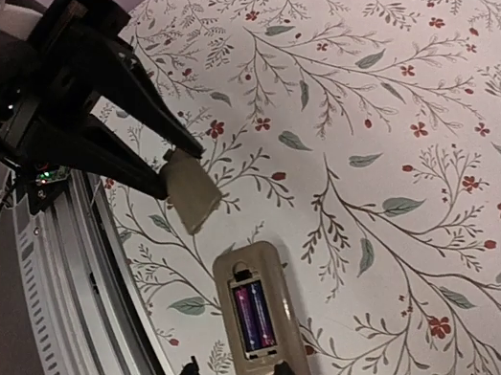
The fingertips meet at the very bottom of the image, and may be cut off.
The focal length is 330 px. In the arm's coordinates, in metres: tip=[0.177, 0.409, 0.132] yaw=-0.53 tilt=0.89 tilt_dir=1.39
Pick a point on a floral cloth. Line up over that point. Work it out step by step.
Floral cloth: pixel (361, 114)
Where the gripper would land: (306, 349)
Offset right in the image ~ 0.061 m
Offset up in the image ~ 0.173 m
Image right, in the arm's axes = (cos(yaw), sin(yaw)) = (cos(-0.53), sin(-0.53)) = (0.863, -0.506)
Image up, in the arm's axes = (-sin(yaw), cos(yaw)) = (0.506, 0.863)
Move = offset right * image right + offset up * image up = 0.061 * (0.863, -0.506) + 0.173 * (0.506, 0.863) = (0.140, 0.118) m
Target = tip + move = (0.177, 0.409) + (0.140, 0.118) = (0.317, 0.527) m
Length of the move = sqrt(0.140**2 + 0.118**2) = 0.183 m
Already lined up (within 0.02 m)? 0.183 >= 0.02, so no
